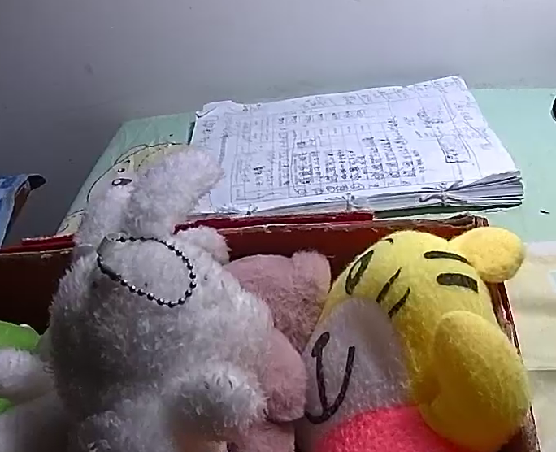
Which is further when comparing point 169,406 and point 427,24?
point 427,24

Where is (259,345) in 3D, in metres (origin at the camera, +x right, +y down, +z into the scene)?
(-0.006, 0.039, 0.195)

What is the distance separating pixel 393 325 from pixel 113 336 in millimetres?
96

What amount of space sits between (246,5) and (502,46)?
277mm

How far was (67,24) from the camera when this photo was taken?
640 millimetres

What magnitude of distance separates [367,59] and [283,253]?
0.419m

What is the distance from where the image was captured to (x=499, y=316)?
222mm

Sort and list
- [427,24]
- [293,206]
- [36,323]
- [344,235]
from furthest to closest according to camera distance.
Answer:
1. [427,24]
2. [293,206]
3. [36,323]
4. [344,235]

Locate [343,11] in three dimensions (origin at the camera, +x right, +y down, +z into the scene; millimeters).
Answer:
(65, -228, 614)

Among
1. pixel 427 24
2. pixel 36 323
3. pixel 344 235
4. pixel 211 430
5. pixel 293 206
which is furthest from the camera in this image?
pixel 427 24

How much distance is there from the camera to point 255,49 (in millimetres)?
648

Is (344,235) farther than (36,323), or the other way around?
(36,323)

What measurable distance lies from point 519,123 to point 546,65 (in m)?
0.104

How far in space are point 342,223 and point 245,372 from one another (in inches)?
4.87

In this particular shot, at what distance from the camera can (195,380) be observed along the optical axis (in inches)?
6.65

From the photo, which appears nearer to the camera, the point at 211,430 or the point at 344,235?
the point at 211,430

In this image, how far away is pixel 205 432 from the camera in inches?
6.45

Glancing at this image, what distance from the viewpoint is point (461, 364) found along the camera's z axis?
17.9 centimetres

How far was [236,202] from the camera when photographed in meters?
0.502

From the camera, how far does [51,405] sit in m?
0.217

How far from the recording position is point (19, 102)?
703 mm

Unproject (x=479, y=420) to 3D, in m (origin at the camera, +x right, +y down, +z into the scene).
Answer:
(0.062, 0.060, 0.175)

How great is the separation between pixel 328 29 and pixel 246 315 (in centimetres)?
49.8
